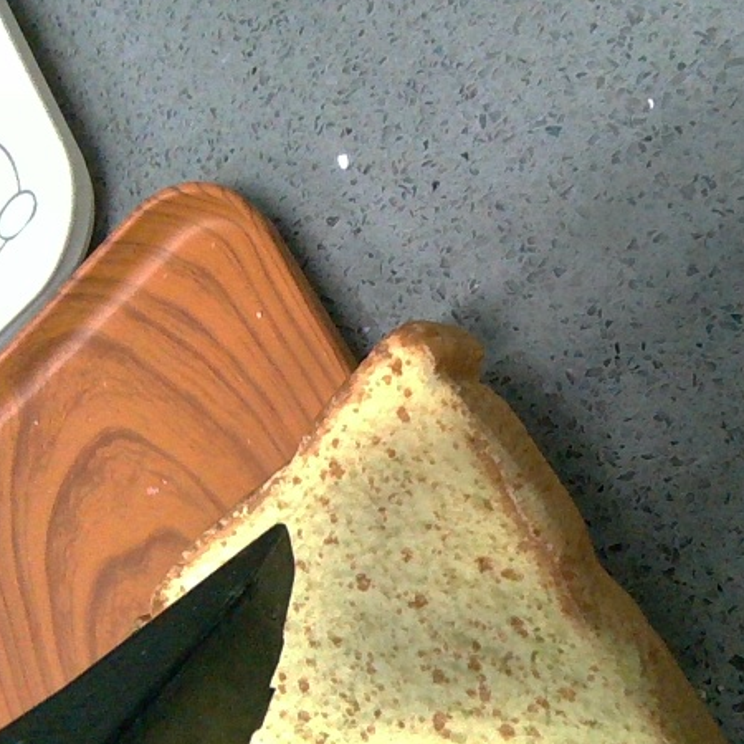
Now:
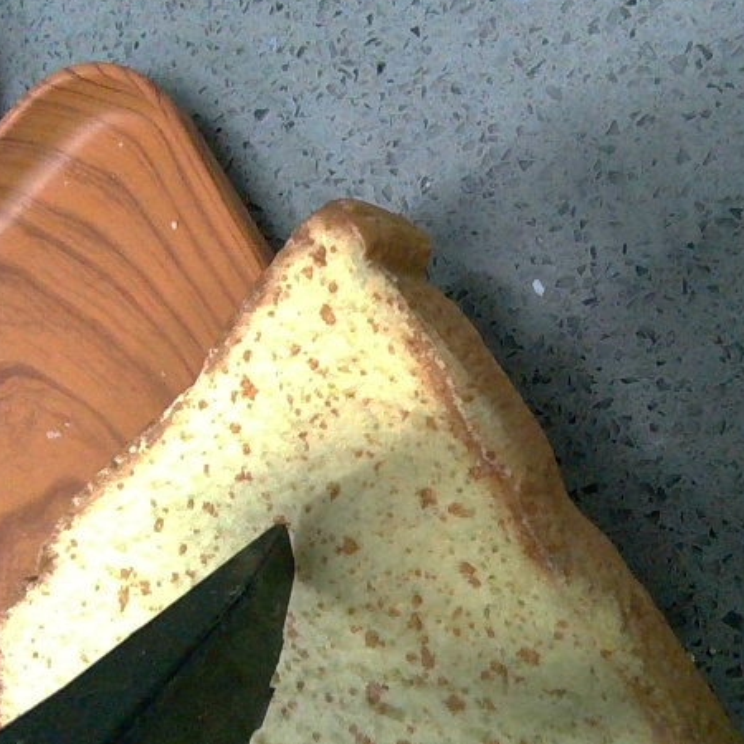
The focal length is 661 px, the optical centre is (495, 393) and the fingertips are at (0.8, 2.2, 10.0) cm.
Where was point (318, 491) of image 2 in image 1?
[394, 555]
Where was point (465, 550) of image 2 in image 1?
[515, 607]
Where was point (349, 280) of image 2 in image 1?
[421, 388]
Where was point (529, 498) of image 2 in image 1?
[567, 567]
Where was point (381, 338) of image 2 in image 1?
[447, 435]
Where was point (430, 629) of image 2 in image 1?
[486, 669]
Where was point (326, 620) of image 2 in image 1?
[400, 660]
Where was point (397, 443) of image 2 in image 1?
[460, 520]
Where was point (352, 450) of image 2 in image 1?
[423, 523]
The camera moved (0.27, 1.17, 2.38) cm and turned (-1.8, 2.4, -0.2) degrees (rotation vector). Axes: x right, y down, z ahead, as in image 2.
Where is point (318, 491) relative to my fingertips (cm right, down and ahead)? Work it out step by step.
Match in image 1: (394, 555)
Lens distortion: small
Without the rotation = (394, 555) rotated by (1.8, -2.4, 0.2) degrees = (366, 534)
Disparity in x = 366 - 318 = 48 px
Pixels from centre = 366 - 495 = -129 px
Depth = (focal length * move right - pixels from centre * move ahead) / disparity = (661 * 0.27 - (-129) * 2.38) / 48 = (178.47 - (-307.02)) / 48 = 485.49 / 48 = 10.1 cm
Right of the camera = (x - centre x) * depth / focal length = (318 - 495) * 10.1 / 661 = -2.7 cm
Down from the camera = (y - centre y) * depth / focal length = (491 - 393) * 10.1 / 661 = 1.5 cm
From the fingertips = (right, down, depth) - fingertips = (-2.7, 1.5, 10.1) - (0.8, 2.2, 10.0) = (-3.5, -0.7, 0.1) cm
Would the fingertips close on that exact spot? maybe
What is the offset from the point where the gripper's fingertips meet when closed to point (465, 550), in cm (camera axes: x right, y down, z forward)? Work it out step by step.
Match in image 1: (515, 607)
Lens distortion: small
Without the rotation = (515, 607) rotated by (1.8, -2.4, 0.2) degrees = (487, 584)
Disparity in y = 584 - 550 = 34 px
Pixels from centre = 584 - 393 = 191 px
Depth = (focal length * move down - pixels from centre * move ahead) / disparity = (661 * 1.17 - 191 * 2.38) / 34 = (773.37 - 454.58) / 34 = 318.79 / 34 = 9.4 cm
Right of the camera = (x - centre x) * depth / focal length = (465 - 495) * 9.4 / 661 = -0.4 cm
Down from the camera = (y - centre y) * depth / focal length = (550 - 393) * 9.4 / 661 = 2.2 cm
From the fingertips = (right, down, depth) - fingertips = (-0.4, 2.2, 9.4) - (0.8, 2.2, 10.0) = (-1.2, 0.0, -0.6) cm
Would the fingertips close on that exact spot? yes
